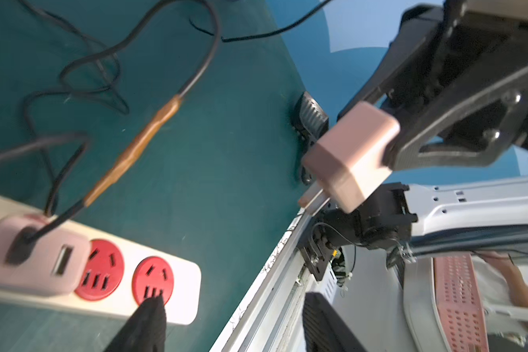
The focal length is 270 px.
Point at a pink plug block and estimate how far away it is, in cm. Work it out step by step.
Location: (344, 158)
Edges: (333, 127), (384, 180)
Size in pixels = √((384 − 333)² + (180 − 127)²) = 74 px
Real size ≈ 3.5 cm
Distance from the camera = focal length × real size / size in pixels = 270 × 3.5 / 74 = 12.8 cm
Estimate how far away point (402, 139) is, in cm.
12.5
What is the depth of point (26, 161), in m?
0.190
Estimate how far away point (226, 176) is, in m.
0.342
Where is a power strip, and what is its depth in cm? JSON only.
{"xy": [119, 304], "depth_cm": 17.8}
